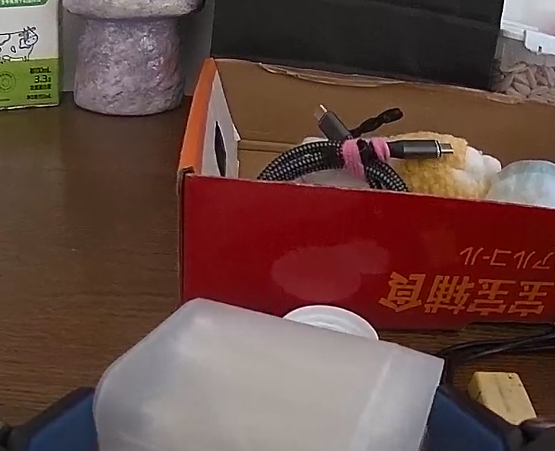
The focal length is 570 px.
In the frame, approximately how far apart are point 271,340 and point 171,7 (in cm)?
38.6

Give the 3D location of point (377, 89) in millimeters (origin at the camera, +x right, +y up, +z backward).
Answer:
(77, 104, -420)

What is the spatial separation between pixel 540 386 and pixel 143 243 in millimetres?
213

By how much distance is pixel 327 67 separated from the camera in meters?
0.48

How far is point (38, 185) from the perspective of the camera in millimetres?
355

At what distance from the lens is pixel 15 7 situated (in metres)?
0.46

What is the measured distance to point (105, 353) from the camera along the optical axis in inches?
8.67

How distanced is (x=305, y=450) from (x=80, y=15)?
1.465 ft

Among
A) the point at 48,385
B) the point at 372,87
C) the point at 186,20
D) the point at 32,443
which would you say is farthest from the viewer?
the point at 186,20

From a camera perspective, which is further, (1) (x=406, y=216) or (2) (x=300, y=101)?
(2) (x=300, y=101)

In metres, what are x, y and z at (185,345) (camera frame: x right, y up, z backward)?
(-0.024, -0.031, -0.144)

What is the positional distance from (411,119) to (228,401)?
0.35m

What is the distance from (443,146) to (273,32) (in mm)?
249

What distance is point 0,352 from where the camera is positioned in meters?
0.21

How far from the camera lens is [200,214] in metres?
0.21

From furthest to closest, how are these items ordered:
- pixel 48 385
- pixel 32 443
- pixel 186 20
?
pixel 186 20
pixel 48 385
pixel 32 443

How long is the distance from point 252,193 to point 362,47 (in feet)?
1.03

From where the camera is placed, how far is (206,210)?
0.21 meters

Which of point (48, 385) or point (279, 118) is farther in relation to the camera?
point (279, 118)

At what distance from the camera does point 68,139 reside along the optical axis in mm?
436

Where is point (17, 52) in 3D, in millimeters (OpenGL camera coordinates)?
(-243, 166, -478)

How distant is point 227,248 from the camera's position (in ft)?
0.73

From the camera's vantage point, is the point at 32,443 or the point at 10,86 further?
the point at 10,86
